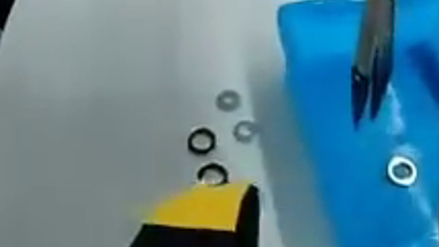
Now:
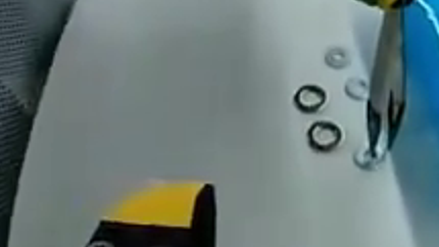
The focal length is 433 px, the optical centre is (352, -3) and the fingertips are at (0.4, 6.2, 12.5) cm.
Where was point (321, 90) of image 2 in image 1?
[212, 134]
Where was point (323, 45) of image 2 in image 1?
[216, 89]
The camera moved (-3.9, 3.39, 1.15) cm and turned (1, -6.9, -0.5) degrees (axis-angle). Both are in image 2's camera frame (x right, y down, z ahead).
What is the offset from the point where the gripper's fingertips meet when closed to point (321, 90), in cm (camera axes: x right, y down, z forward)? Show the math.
Same point in image 1: (212, 134)
Lens distortion: too large to triangulate
Depth by eye ≈ 24.4 cm
Right of the camera ≈ -1.8 cm
Down from the camera ≈ 5.4 cm
From the fingertips = (right, down, depth) - fingertips = (-1.8, 5.4, 24.4) - (0.4, 6.2, 12.5) = (-2.2, -0.8, 11.9) cm
Between the fingers? no
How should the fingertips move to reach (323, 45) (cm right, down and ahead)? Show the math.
Same point in image 1: (216, 89)
Lens distortion: too large to triangulate
Depth by eye ≈ 27.2 cm
Right of the camera = (x - centre x) · depth / focal length = (323 - 352) · 27.2 / 433 = -1.8 cm
Down from the camera = (y - centre y) · depth / focal length = (45 - (-3)) · 27.2 / 433 = 3.0 cm
From the fingertips = (right, down, depth) - fingertips = (-1.8, 3.0, 27.2) - (0.4, 6.2, 12.5) = (-2.2, -3.2, 14.7) cm
Between the fingers? no
